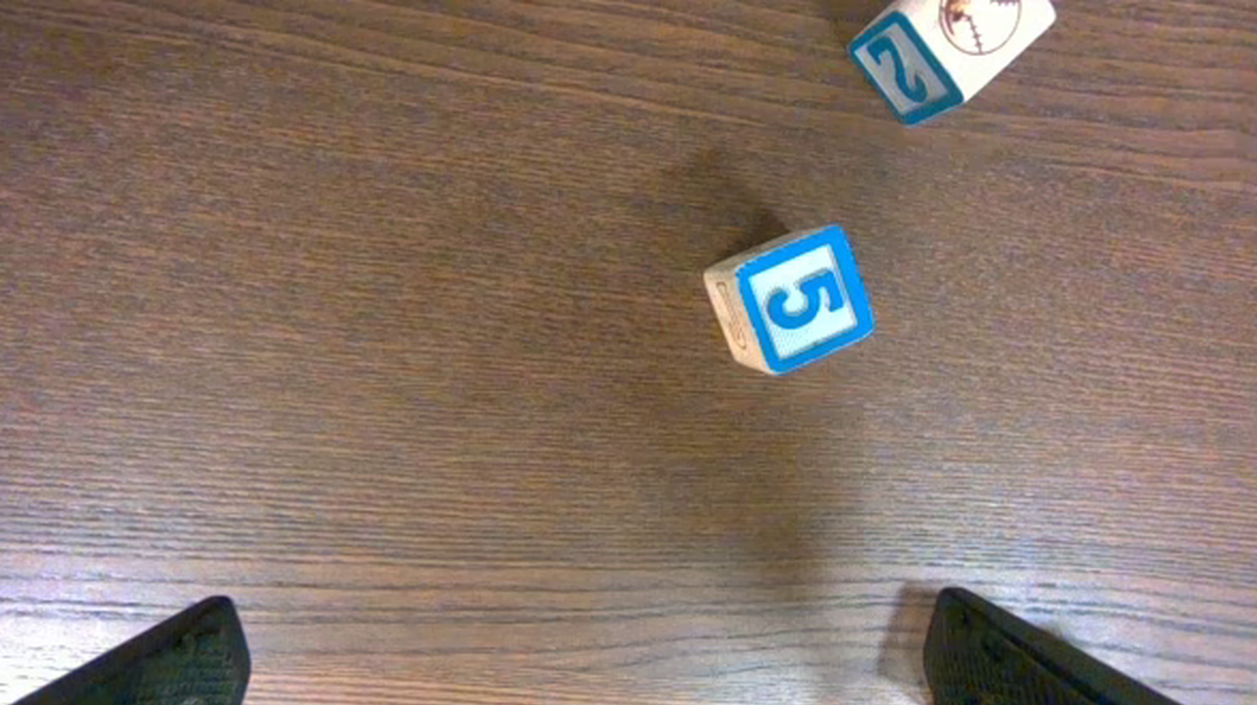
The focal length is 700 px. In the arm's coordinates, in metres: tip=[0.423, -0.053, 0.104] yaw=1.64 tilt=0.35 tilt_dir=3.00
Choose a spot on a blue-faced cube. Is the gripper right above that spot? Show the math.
Blue-faced cube: pixel (787, 291)
Spot straight below the gripper: (559, 458)
Gap right in the image: about 0.057 m
Gap up in the image: about 0.049 m
Image right, in the arm's axes = (cos(yaw), sin(yaw)) = (cos(1.64), sin(1.64)) = (-0.069, 0.998)
Image up, in the arm's axes = (-sin(yaw), cos(yaw)) = (-0.998, -0.069)
Move = gap right * image right + gap up * image up = 0.057 * (-0.069, 0.998) + 0.049 * (-0.998, -0.069) = (-0.053, 0.054) m
Target = tip + move = (0.423, -0.053) + (-0.053, 0.054) = (0.370, 0.001) m
Length of the move = sqrt((-0.053)^2 + 0.054^2) = 0.076 m
Lined up (within 0.02 m)? 0.076 >= 0.02, so no
